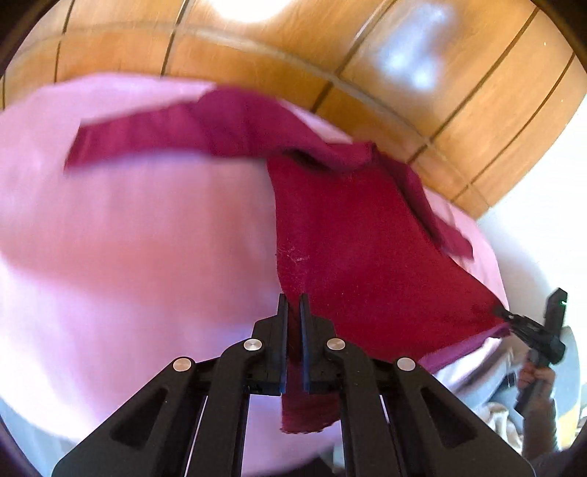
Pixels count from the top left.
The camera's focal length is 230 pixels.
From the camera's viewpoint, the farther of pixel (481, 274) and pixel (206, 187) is pixel (481, 274).
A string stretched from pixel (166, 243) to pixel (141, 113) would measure 21.3 cm.
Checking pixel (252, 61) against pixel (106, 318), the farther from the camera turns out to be pixel (252, 61).
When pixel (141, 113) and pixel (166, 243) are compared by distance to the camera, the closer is pixel (166, 243).
